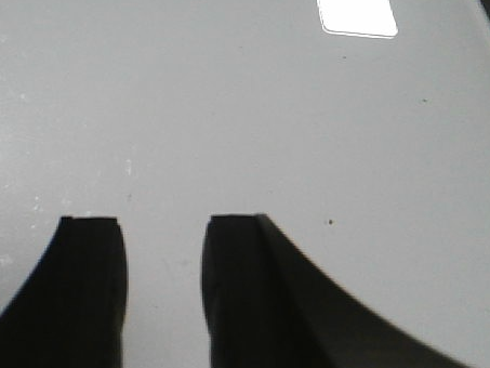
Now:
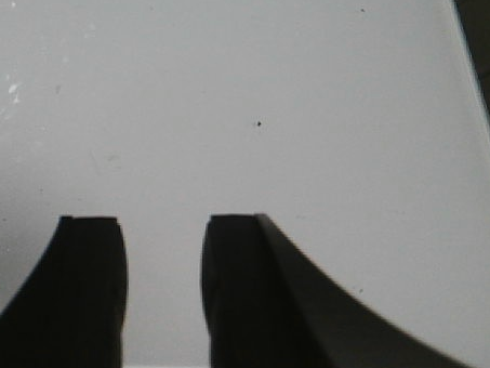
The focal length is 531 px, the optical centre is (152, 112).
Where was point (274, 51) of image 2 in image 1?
[340, 132]
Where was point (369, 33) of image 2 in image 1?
[437, 104]
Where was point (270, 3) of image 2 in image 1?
[331, 85]
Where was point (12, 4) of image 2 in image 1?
[86, 113]
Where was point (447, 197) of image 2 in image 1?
out of view
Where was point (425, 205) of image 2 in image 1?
out of view
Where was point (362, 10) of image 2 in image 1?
[427, 81]
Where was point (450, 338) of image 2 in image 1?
out of view
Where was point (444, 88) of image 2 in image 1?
out of view
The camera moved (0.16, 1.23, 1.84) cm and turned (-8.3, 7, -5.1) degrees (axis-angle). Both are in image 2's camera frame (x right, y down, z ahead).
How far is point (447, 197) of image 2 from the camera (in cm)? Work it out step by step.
Same point in image 1: out of view, so can't triangulate
Depth by eye ≈ 40.8 cm
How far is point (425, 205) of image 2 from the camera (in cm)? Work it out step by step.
Same point in image 1: out of view, so can't triangulate
Depth by eye ≈ 40.1 cm
